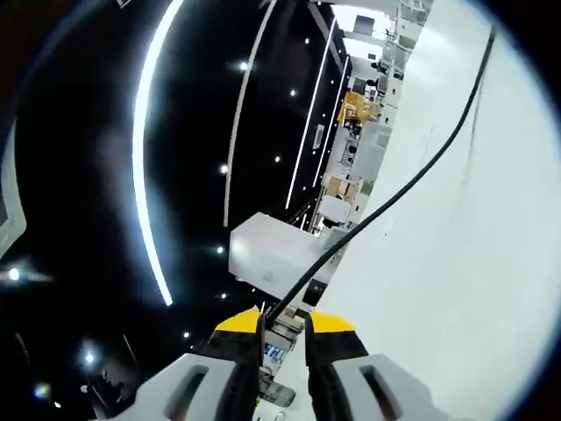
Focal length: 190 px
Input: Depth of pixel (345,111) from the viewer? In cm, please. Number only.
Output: 210.6
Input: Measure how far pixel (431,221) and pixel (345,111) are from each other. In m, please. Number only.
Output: 2.542
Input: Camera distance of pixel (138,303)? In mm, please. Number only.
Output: 2065
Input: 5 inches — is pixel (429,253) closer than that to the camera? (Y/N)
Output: N.
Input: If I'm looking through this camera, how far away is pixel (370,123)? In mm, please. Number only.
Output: 1134
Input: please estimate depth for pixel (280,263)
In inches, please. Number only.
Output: 118.4
